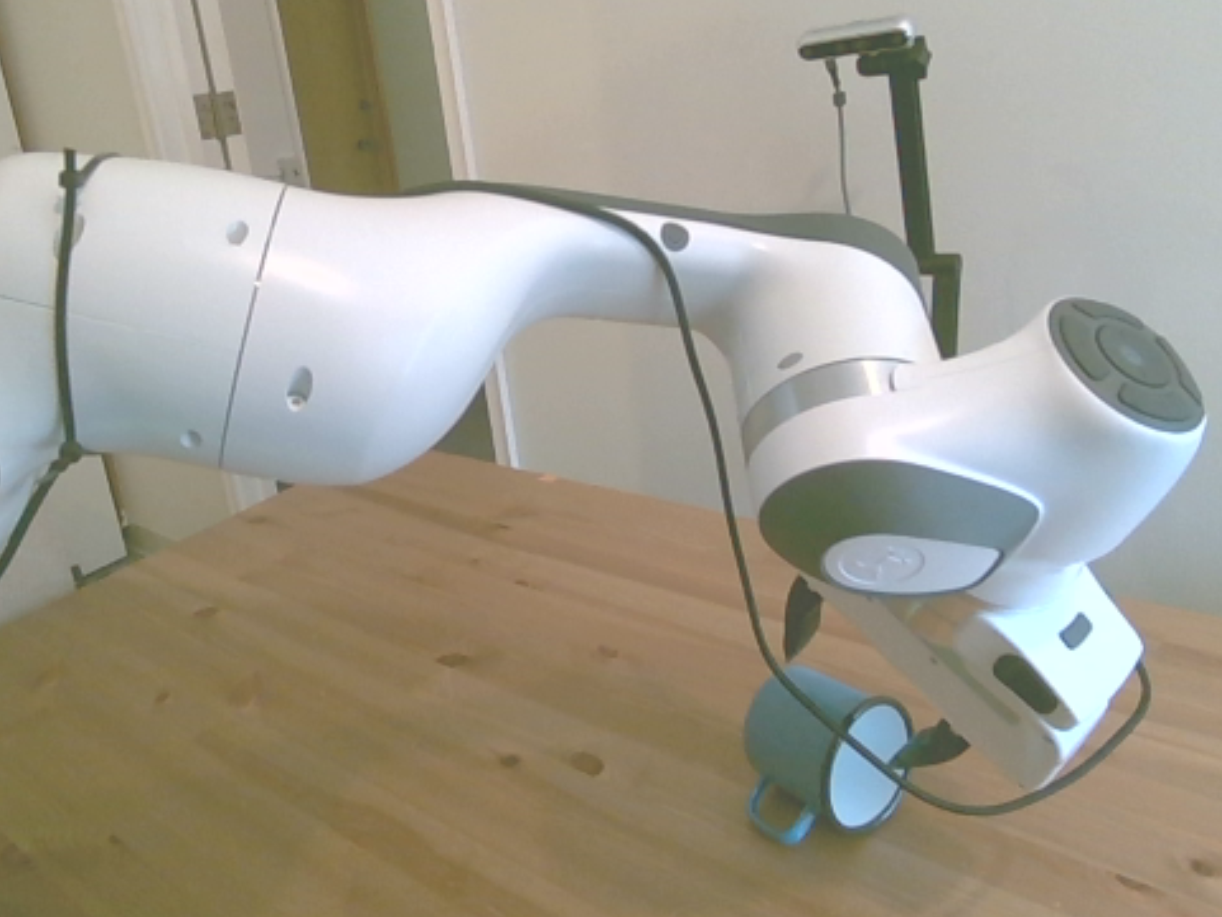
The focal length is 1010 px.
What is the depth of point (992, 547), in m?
0.394
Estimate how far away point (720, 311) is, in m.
0.479
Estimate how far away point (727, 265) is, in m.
0.463
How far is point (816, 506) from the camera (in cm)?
39.6
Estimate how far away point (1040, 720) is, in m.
0.481
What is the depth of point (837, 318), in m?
0.433
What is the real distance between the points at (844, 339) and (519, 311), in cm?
13.9
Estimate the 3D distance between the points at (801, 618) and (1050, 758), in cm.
16.4
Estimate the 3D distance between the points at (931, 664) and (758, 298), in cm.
23.5
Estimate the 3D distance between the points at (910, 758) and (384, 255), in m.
0.467
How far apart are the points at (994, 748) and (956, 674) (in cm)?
4.3
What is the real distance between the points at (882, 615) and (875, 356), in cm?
20.6
